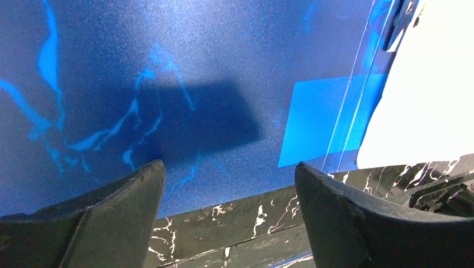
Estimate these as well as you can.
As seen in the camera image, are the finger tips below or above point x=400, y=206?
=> Above.
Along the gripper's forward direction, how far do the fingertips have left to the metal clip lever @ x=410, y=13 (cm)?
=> Roughly 9.0 centimeters.
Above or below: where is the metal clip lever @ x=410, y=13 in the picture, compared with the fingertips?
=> Above.
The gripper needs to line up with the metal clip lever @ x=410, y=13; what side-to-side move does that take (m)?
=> 0.126 meters to the right.
